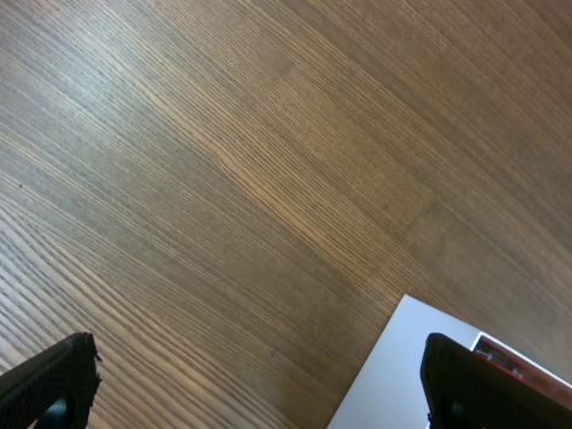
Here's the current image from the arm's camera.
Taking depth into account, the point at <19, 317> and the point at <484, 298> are 0.381 m apart.
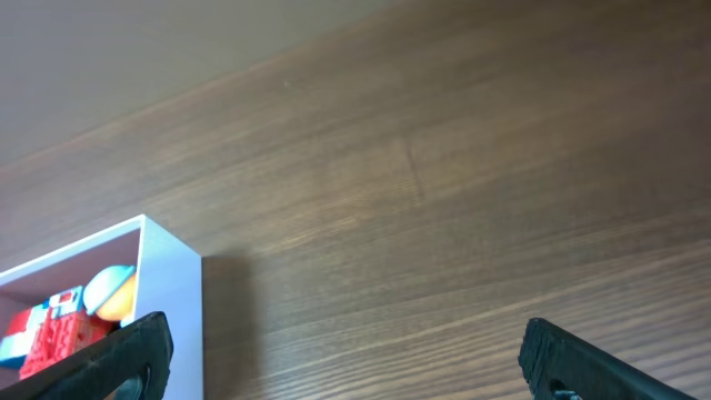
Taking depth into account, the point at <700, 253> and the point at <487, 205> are 0.159 m apart.
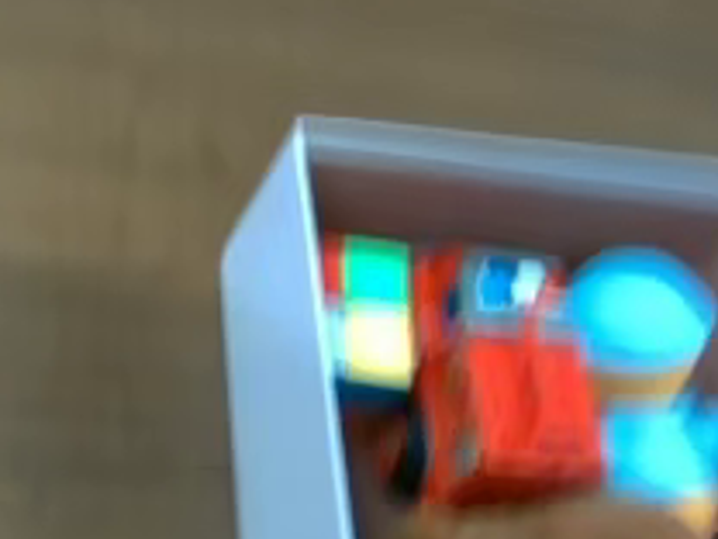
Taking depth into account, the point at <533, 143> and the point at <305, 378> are 0.227 m apart.
